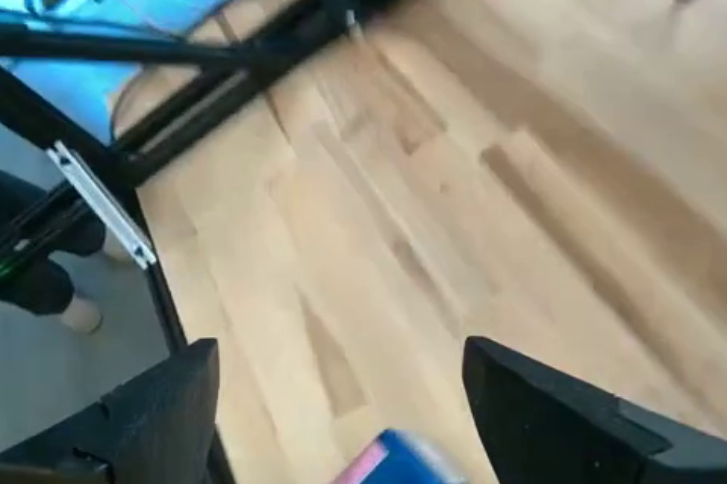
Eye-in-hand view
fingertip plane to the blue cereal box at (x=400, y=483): 0.095 m
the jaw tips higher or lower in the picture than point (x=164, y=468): higher
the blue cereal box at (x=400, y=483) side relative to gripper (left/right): right
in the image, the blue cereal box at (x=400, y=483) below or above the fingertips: below
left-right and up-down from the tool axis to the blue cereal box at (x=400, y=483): 0.039 m to the right / 0.128 m down
